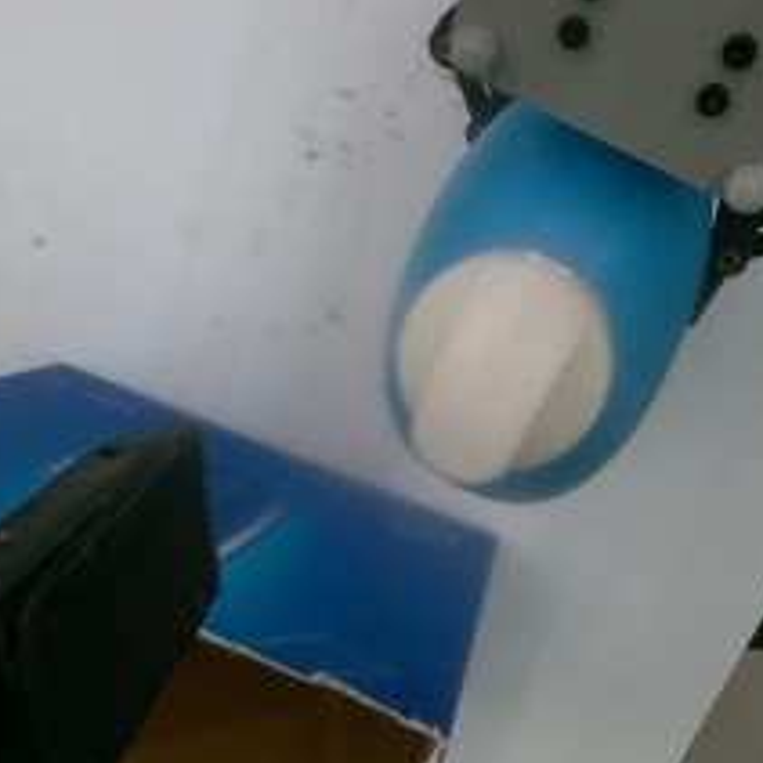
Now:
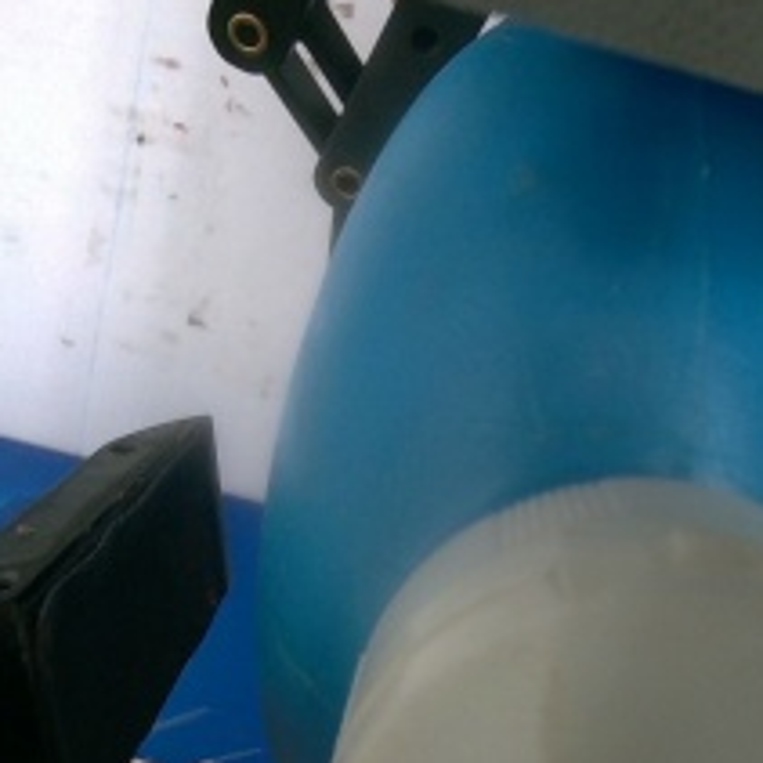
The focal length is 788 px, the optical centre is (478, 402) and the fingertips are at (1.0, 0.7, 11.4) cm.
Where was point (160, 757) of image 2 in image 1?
[287, 662]
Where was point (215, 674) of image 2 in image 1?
[332, 603]
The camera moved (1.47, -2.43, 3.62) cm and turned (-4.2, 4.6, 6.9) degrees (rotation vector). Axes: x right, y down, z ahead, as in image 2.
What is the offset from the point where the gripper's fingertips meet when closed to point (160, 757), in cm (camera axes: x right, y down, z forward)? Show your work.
Same point in image 1: (287, 662)
Lens distortion: small
With the camera's turn undone = (287, 662) rotated by (4.2, -4.6, -6.9) degrees = (253, 629)
Parallax in y = 629 - 757 = -128 px
Pixels from centre = 629 - 402 = 227 px
Depth = (focal length * move down - pixels from centre * move ahead) / parallax = (788 * (-2.43) - 227 * 3.62) / (-128) = (-1914.84 - 821.74) / (-128) = -2736.58 / (-128) = 21.4 cm
Right of the camera = (x - centre x) * depth / focal length = (160 - 478) * 21.4 / 788 = -8.6 cm
Down from the camera = (y - centre y) * depth / focal length = (757 - 402) * 21.4 / 788 = 9.6 cm
Offset = (right, down, depth) - fingertips = (-8.6, 9.6, 21.4) - (1.0, 0.7, 11.4) = (-9.6, 8.9, 10.0) cm
Between the fingers? no
